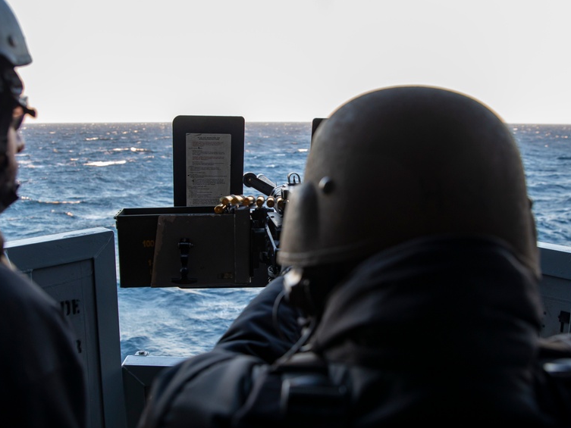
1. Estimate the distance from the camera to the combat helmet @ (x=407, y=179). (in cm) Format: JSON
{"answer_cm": 76.8}
